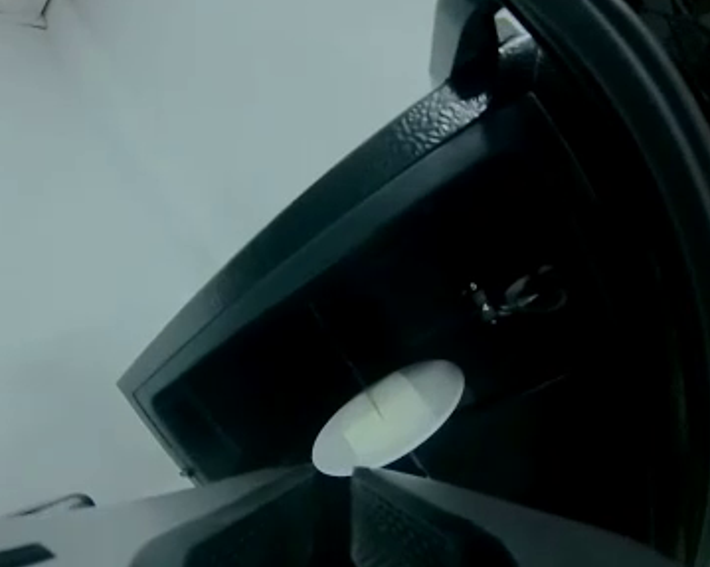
Query: Does pixel (428, 166) appear deeper in the image than pixel (91, 346)?
[A] No
[B] Yes
Result: A
Query: Depth of pixel (238, 417) from the viewer?
[A] 27.6 centimetres
[B] 13.9 centimetres
Result: A
Query: From the camera, how far is pixel (68, 305)?
[A] 29.0 centimetres
[B] 47.1 centimetres
Result: B
Query: Pixel (323, 242) vs pixel (234, 427): is the first one farther from the camera?
[A] No
[B] Yes
Result: A
Query: What is the distance between the camera and pixel (78, 326)?
[A] 66.4 centimetres
[B] 23.3 centimetres
[C] 33.1 centimetres
[D] 46.9 centimetres
Result: D
Query: How far is it from pixel (68, 305) over to pixel (238, 417)?
[A] 52.4 centimetres
[B] 79.7 centimetres
[C] 121.1 centimetres
Result: A
